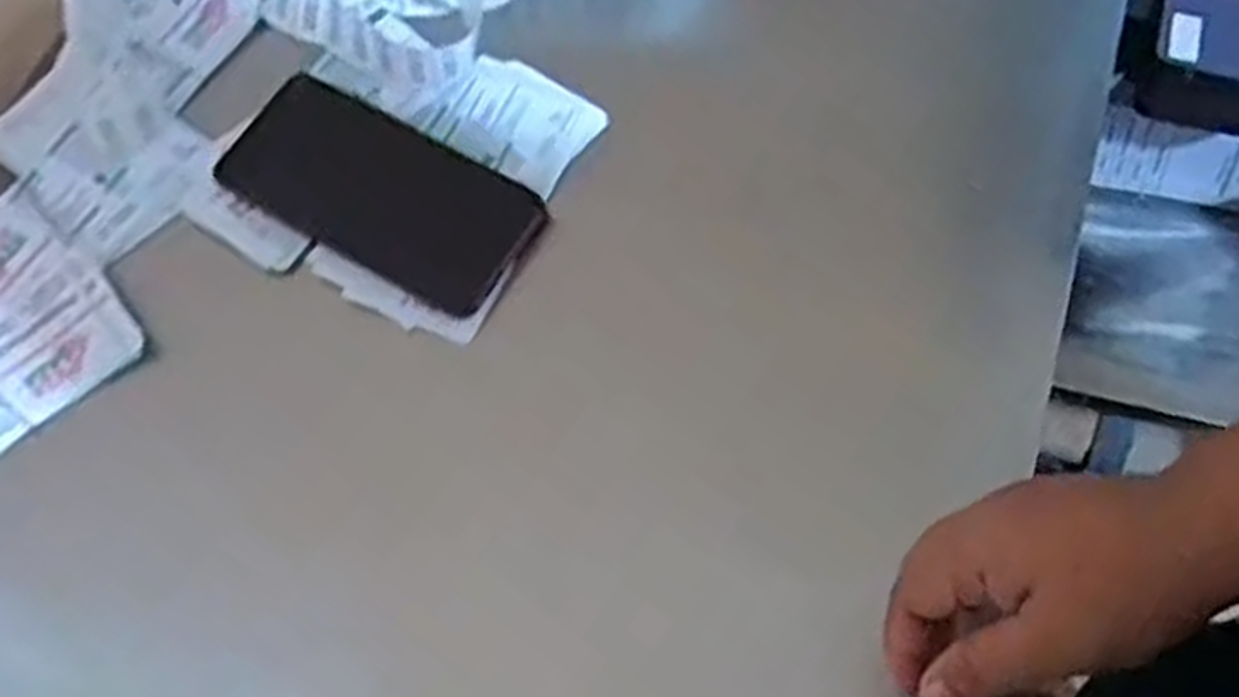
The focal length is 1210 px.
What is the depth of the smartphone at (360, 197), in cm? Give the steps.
Edges: (249, 123), (518, 272)
True span across the view ≈ 15.9 cm
Span in the image = √((518 − 249)² + (272 − 123)²) = 308 px
Distance = focal length × true span ÷ span in the image = 1210 × 15.9 ÷ 308 = 62.5 cm
